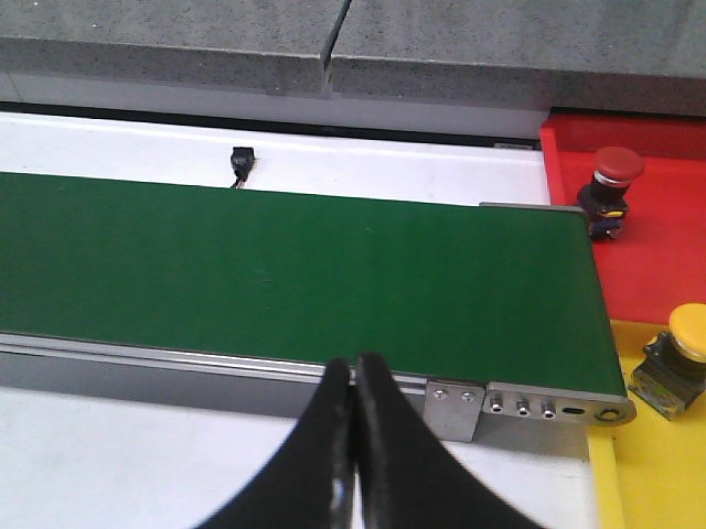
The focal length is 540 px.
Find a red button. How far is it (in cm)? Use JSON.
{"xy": [621, 164], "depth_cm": 42.2}
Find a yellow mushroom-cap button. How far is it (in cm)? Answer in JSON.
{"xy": [687, 319], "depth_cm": 32.4}
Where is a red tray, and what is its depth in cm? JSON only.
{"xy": [653, 267], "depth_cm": 44.9}
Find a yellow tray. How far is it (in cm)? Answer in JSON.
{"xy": [648, 473], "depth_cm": 33.6}
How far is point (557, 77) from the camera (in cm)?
49.4
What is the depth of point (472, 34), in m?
0.54
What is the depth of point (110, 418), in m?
0.37
